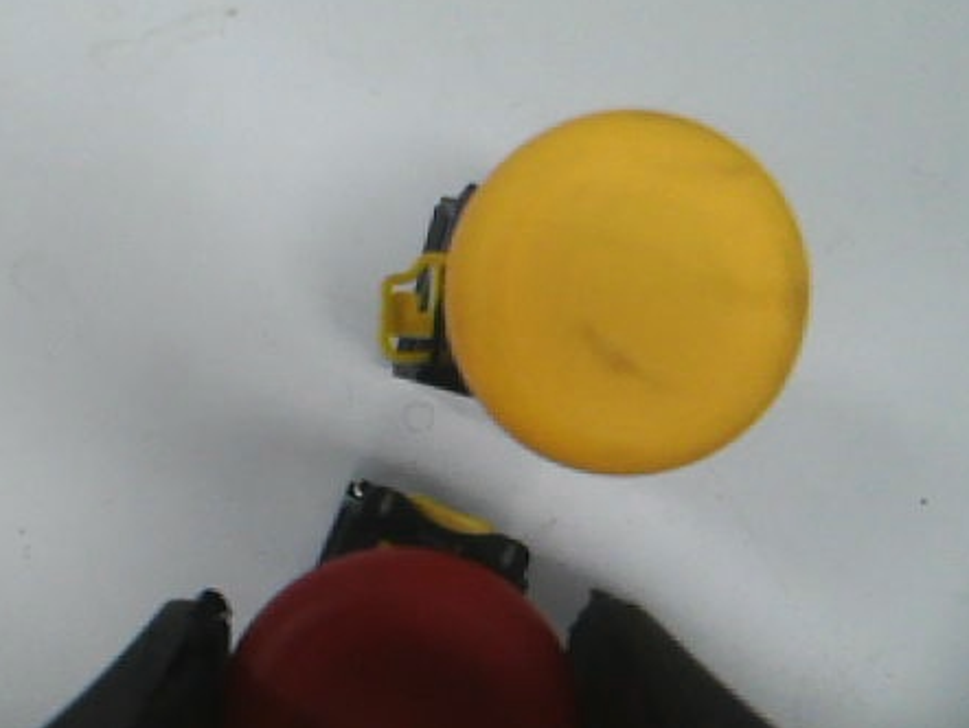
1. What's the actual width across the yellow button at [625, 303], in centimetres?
3.7
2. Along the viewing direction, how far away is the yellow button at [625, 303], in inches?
4.3
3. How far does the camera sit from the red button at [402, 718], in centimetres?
11.1
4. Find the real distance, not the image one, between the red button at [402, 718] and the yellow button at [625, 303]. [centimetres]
4.8
